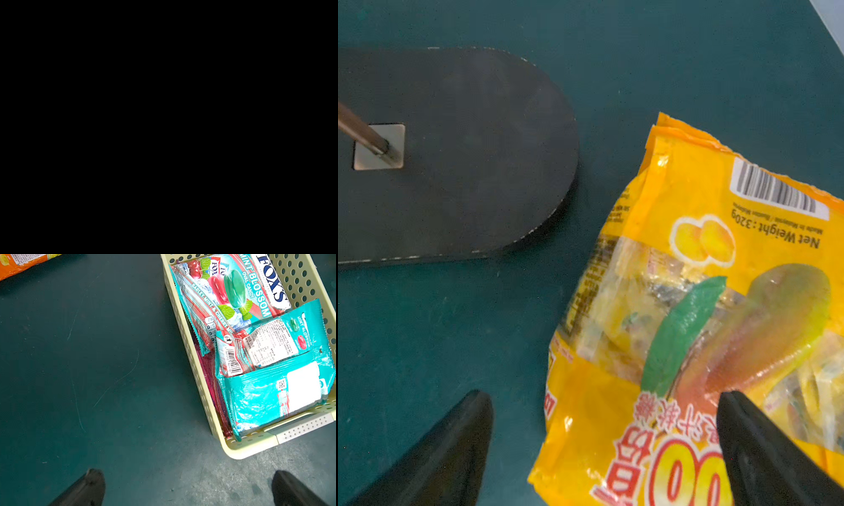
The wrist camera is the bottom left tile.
What is the remaining forward travel for the fingers to reach the pale yellow basket at <305, 277> in inches? Round it. Return JSON. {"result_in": 10}
Relative to the gripper's current aim, how far over and up or down is the pale yellow basket at <305, 277> in inches? Round it. Return JSON. Positive means right and up. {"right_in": 7, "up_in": 4}
